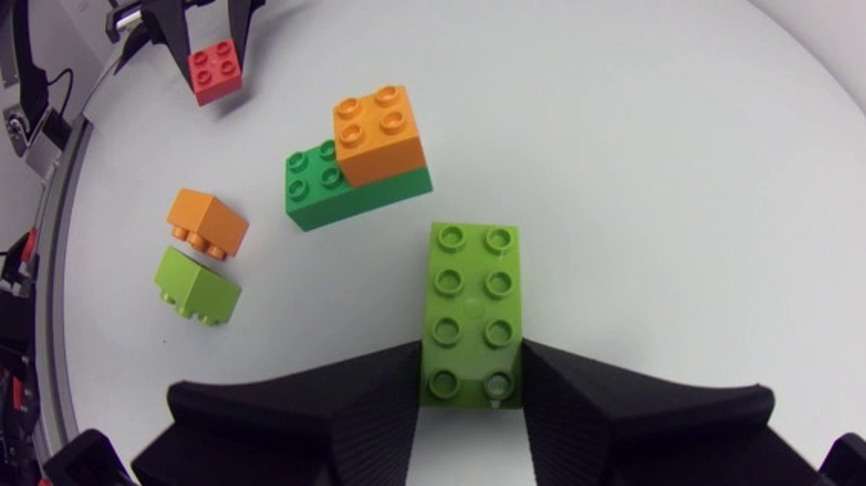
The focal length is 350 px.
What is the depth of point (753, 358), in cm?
11.7
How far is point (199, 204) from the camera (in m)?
0.119
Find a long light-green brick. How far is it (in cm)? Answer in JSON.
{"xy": [473, 311], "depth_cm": 11.5}
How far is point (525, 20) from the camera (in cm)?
20.2
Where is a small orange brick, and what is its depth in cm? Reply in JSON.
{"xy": [207, 223], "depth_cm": 12.1}
